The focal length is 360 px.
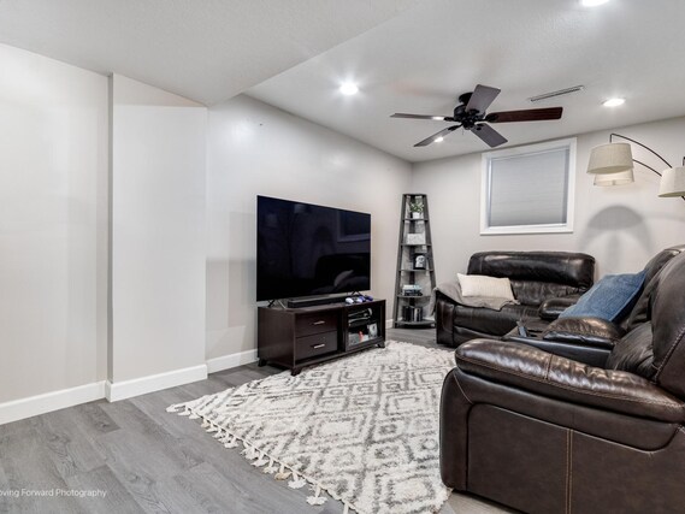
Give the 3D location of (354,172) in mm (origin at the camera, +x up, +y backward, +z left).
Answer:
(1088, -4610, -164)

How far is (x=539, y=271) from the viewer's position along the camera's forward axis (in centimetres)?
415

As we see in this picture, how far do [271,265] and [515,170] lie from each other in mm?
3550

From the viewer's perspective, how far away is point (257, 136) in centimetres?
352

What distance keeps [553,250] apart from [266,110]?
3.74 m

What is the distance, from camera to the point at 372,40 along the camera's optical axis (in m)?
2.42

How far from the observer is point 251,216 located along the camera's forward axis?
3450mm

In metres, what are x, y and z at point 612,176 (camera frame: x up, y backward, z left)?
(0.86, -3.71, -2.88)

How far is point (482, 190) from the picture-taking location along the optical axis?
4940mm

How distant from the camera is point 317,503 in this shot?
1.47 meters

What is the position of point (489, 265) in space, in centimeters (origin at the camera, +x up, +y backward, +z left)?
(-11, -454, -190)

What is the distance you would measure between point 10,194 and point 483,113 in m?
3.38

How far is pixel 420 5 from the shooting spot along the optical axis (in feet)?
6.81

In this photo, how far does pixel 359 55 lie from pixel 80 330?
9.08 feet

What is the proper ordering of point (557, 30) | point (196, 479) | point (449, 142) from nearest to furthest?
point (196, 479) < point (557, 30) < point (449, 142)

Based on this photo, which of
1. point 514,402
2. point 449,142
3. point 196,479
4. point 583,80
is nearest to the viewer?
point 514,402

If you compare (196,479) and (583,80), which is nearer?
(196,479)

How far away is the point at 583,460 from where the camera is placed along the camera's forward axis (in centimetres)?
118

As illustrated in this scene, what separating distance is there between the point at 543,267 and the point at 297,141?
317cm

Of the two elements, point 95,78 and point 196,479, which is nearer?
point 196,479

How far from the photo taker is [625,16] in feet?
6.81

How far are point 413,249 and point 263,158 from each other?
9.14ft
